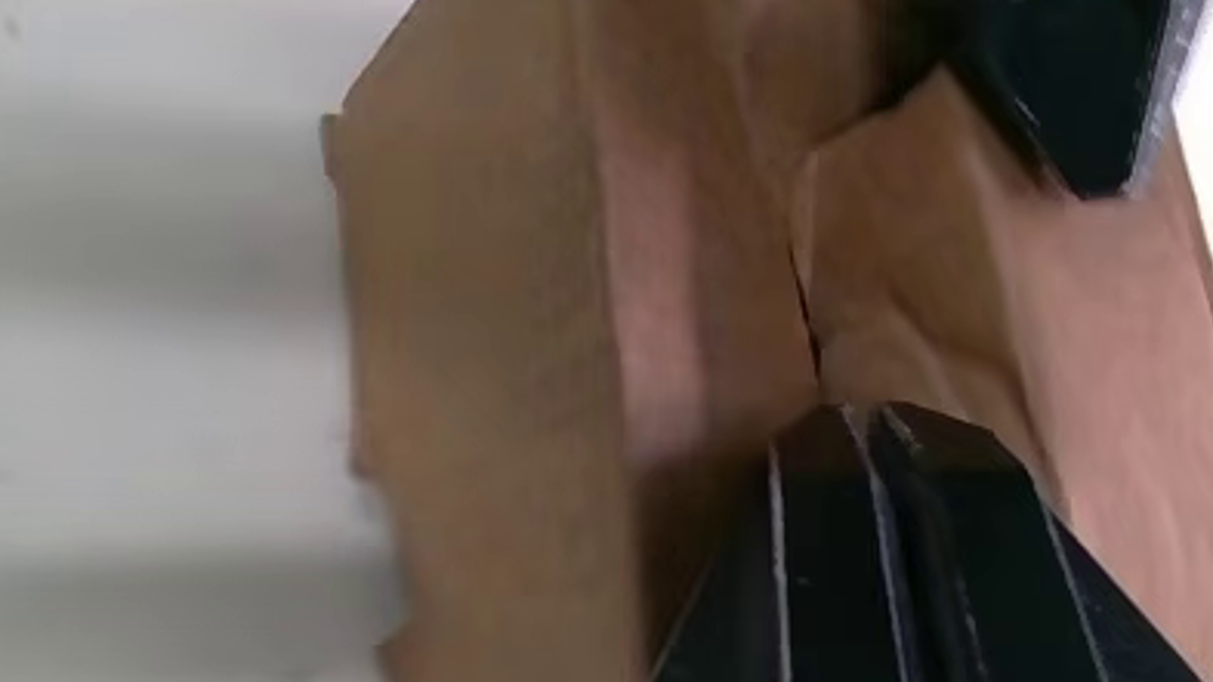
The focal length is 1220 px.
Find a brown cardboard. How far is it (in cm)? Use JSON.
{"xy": [612, 137], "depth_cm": 9.2}
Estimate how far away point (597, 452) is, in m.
0.091
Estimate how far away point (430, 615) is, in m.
0.126
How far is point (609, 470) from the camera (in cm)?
9.0
